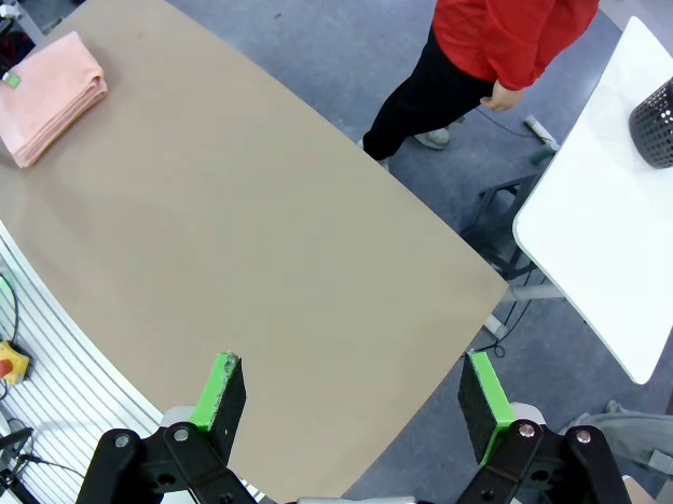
> The spot at pixel (498, 329) — depth? A rough figure will do.
Approx. 165 centimeters
> How far back from the lens is the spot at pixel (326, 414)? A rough figure will do.
Approx. 64 centimeters
> Could you figure out which of the spot at pixel (554, 73) and the spot at pixel (114, 243) is farther away?
The spot at pixel (554, 73)
> How far away does the spot at pixel (186, 147) sit from the point where this was shot? A rough figure will do.
Approx. 68 centimeters
> Which one is more distant from the lens: the spot at pixel (617, 97) or the spot at pixel (495, 190)?
The spot at pixel (495, 190)
> How far is the spot at pixel (554, 73) to the spot at pixel (495, 190)? A rough figure will do.
Approx. 107 centimeters
